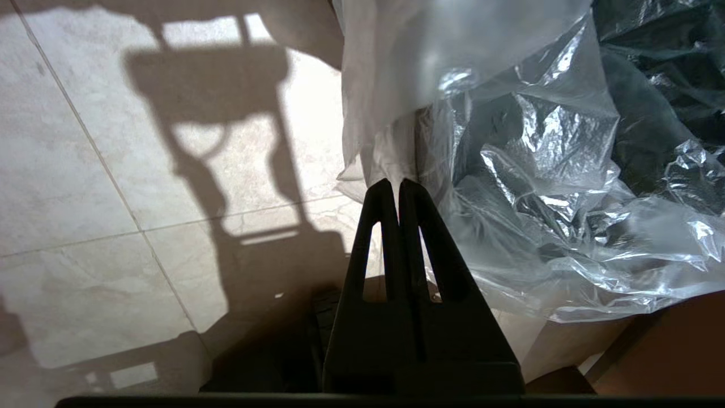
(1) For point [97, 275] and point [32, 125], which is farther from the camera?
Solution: Point [97, 275] is the farther one.
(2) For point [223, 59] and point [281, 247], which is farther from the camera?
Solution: Point [281, 247] is the farther one.
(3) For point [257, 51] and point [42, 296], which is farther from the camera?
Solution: Point [42, 296] is the farther one.
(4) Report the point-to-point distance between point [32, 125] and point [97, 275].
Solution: Looks like 203 millimeters.
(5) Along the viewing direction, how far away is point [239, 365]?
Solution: The depth is 628 millimeters.
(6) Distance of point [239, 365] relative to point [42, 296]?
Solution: About 300 millimeters, straight-line.
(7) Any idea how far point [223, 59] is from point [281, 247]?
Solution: approx 262 millimeters
